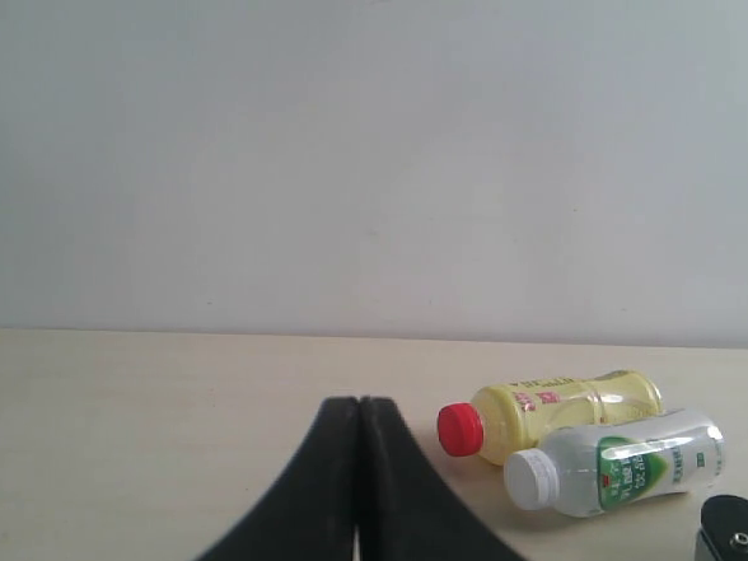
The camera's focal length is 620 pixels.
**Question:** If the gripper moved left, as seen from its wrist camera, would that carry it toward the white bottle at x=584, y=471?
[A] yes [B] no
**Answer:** [B]

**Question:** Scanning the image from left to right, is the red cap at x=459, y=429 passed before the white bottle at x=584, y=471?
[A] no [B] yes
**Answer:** [B]

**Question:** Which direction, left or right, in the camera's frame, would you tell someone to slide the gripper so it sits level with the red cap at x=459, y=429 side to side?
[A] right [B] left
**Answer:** [A]

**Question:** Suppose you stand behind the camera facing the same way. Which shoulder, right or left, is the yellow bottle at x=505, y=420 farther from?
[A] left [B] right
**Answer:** [A]

